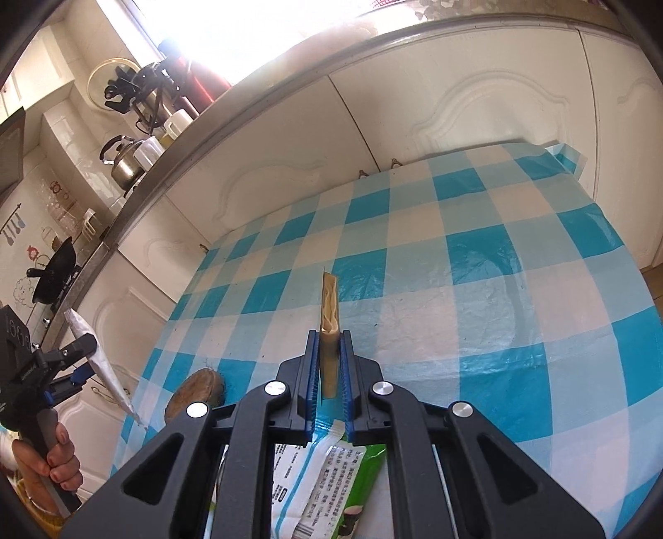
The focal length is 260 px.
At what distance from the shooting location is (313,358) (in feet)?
0.323

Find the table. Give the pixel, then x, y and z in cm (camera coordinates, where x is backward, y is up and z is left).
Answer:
(456, 290), at (-16.5, -1.2, -8.7)

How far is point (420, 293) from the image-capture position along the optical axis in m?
0.179

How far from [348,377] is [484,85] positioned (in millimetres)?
359

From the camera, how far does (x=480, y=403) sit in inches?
4.26

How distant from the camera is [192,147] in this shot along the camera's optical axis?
326 millimetres

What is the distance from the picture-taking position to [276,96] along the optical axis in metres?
0.273

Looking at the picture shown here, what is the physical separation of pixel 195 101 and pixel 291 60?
0.589m

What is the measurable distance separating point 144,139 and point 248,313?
0.904m

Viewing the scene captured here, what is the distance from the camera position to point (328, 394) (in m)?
0.119

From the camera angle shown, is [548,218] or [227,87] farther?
[227,87]

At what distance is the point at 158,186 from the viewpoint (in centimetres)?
39.8

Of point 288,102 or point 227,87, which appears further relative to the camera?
point 227,87

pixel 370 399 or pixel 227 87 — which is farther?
pixel 227 87

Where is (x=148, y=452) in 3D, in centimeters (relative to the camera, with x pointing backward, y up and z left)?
(-4.0, -4.6, 4.8)

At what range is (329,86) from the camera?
0.262 metres

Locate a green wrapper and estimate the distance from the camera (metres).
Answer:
(327, 477), 0.106 metres

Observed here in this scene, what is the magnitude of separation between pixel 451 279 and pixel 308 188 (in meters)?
0.288

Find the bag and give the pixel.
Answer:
[104, 365]

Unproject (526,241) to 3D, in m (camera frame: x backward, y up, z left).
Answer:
(-0.156, 0.026, -0.150)
